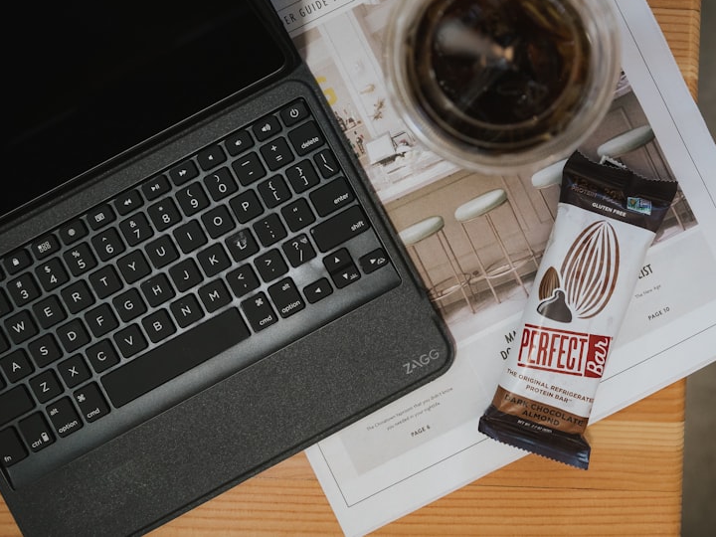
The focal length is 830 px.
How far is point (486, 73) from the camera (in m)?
0.426
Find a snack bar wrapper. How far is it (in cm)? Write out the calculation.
Pixel: (575, 307)
Endpoints: (530, 450), (623, 167)
Size in pixels = √((623 - 530)² + (450 - 167)²) = 298 px
Physical size ≈ 17.1 cm
Depth = focal length · physical size / size in pixels = 830 · 17.1 / 298 = 47.6 cm
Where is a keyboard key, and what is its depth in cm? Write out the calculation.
Pixel: (174, 357)
Endpoints: (106, 394), (243, 320)
Size in pixels = √((243 - 106)² + (394 - 320)²) = 156 px
Physical size ≈ 8.7 cm
Depth = focal length · physical size / size in pixels = 830 · 8.7 / 156 = 46.3 cm
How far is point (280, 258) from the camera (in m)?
0.460
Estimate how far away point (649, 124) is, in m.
0.487
